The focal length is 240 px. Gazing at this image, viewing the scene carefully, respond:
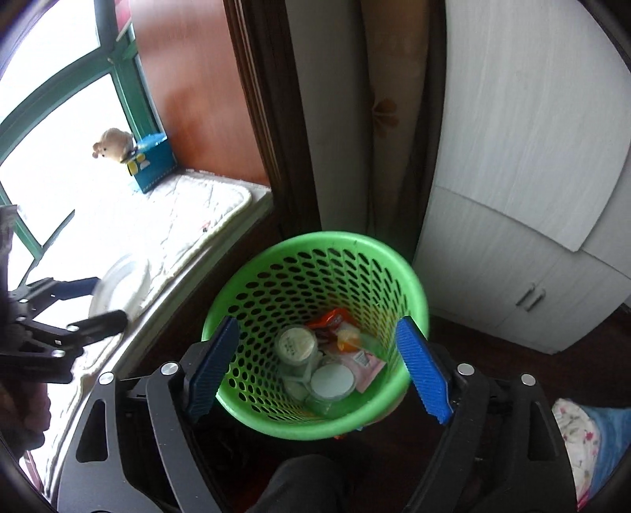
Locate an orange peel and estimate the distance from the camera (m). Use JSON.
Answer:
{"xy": [347, 339], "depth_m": 0.418}

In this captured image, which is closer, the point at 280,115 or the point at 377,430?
the point at 280,115

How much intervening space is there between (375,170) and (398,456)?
0.82 meters

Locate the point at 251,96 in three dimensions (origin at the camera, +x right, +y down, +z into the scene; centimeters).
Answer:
(-8.2, -19.5, 24.7)

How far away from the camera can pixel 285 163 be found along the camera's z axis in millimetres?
341

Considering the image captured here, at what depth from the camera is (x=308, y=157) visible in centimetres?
37.8

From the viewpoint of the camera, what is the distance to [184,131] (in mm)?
368

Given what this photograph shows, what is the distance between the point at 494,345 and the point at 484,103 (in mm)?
771

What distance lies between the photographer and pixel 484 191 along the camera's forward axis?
1.205 ft

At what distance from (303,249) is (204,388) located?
0.30 meters

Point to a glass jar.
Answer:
[296,345]

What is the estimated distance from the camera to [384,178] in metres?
0.61

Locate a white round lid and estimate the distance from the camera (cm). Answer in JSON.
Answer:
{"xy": [331, 381], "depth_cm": 37.9}

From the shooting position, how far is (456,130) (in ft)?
1.07

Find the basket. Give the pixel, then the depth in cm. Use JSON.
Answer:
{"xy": [252, 410], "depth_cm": 20.8}

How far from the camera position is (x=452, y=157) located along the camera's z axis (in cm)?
36.7

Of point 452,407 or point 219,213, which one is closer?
point 452,407

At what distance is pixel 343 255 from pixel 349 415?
0.736 feet

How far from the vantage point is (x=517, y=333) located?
0.56 metres

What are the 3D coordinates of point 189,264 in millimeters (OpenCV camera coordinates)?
(-164, 12, 281)

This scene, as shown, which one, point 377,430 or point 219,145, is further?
point 377,430

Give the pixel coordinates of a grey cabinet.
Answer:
[532, 245]
